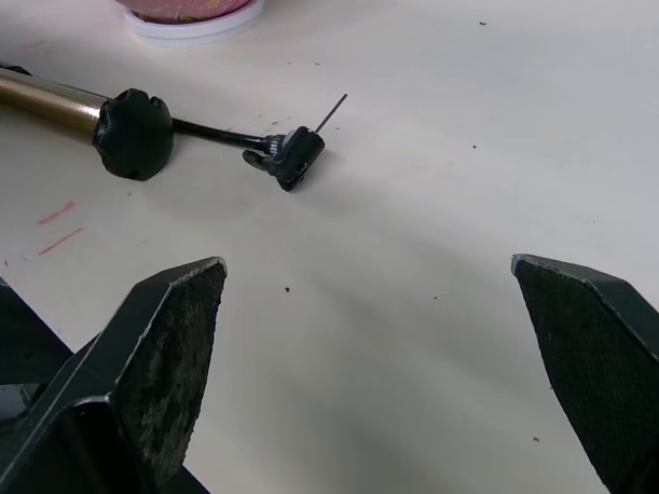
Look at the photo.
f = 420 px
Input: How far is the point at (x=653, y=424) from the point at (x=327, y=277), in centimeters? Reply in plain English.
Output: Going straight from the point at (x=653, y=424) to the point at (x=327, y=277) covers 13.0 cm.
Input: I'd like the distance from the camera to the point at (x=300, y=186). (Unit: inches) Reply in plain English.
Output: The depth of the point at (x=300, y=186) is 8.6 in.
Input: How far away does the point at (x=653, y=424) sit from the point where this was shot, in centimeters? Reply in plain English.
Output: Along the camera's viewing axis, the point at (x=653, y=424) is 6.0 cm out.
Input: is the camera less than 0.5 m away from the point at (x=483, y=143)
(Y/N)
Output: Y
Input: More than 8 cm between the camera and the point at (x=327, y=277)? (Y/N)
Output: Y
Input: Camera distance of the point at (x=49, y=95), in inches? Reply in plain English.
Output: From the viewpoint of this photo, the point at (x=49, y=95) is 9.5 in away.
